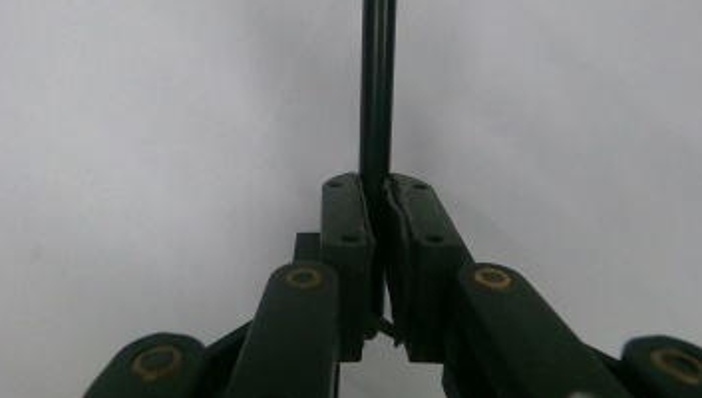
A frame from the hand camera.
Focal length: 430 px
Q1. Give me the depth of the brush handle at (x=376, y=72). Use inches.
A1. 3.2 inches.

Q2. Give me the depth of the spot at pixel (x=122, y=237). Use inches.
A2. 5.0 inches.

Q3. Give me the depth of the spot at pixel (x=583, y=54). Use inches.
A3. 5.7 inches.

